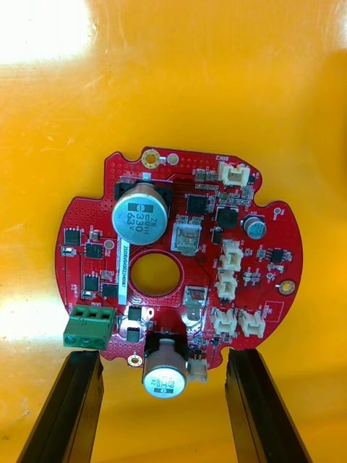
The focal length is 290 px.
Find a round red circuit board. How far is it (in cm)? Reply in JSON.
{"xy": [181, 260], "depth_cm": 10.4}
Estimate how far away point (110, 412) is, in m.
0.139
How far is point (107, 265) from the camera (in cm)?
10.5
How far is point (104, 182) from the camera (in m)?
0.094
